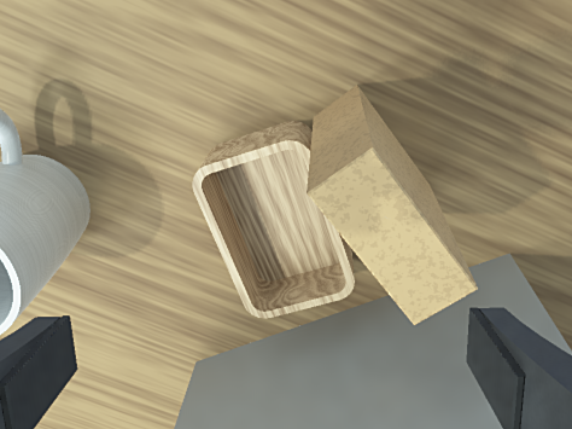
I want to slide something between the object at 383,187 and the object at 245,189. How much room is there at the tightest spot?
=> approx. 0.6 centimetres
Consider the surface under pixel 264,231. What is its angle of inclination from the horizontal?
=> approx. 0 degrees
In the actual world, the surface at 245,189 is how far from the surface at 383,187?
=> approx. 13.7 centimetres
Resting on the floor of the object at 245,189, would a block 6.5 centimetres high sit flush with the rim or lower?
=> nope
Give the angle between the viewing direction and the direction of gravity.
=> approx. 25 degrees
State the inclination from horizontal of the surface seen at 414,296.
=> approx. 0 degrees
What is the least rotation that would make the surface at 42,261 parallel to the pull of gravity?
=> approx. 1 degree
